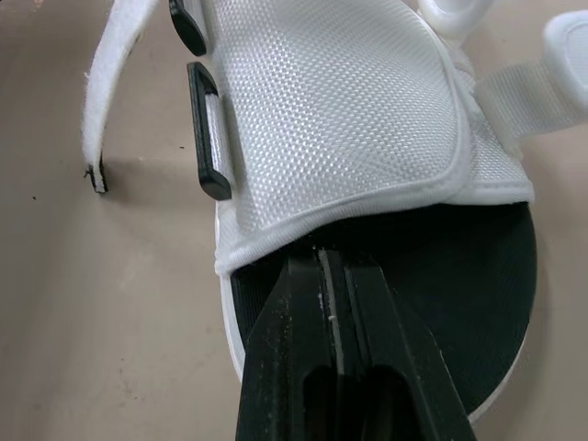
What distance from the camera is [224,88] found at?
10.0 centimetres

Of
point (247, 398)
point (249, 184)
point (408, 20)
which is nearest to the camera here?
point (247, 398)

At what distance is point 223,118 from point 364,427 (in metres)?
0.079

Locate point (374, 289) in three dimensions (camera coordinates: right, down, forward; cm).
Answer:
(1.6, 1.3, 6.8)

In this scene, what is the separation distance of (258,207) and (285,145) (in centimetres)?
1.7

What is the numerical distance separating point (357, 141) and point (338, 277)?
0.115ft

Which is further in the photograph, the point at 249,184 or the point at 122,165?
the point at 122,165

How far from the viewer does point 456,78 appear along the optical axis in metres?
0.116

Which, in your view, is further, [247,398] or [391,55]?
[391,55]

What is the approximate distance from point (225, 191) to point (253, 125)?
2.0cm

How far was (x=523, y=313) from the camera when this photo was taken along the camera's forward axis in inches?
3.99

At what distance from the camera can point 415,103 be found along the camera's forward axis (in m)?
0.098

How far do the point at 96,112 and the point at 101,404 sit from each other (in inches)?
3.25

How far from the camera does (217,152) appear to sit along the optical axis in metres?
0.087

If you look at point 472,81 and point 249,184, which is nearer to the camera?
point 249,184

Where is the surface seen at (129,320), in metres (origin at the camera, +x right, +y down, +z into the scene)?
(-0.052, 0.031, 0.111)

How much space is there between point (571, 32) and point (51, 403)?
18.1 cm

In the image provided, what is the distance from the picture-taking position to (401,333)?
0.061 meters

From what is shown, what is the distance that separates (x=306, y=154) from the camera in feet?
0.283

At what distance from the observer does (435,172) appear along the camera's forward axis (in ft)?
0.296

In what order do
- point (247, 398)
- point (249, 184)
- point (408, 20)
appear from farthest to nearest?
point (408, 20) → point (249, 184) → point (247, 398)

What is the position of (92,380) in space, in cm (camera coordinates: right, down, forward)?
(-5.9, 4.6, 10.2)

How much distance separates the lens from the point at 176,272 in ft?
0.390
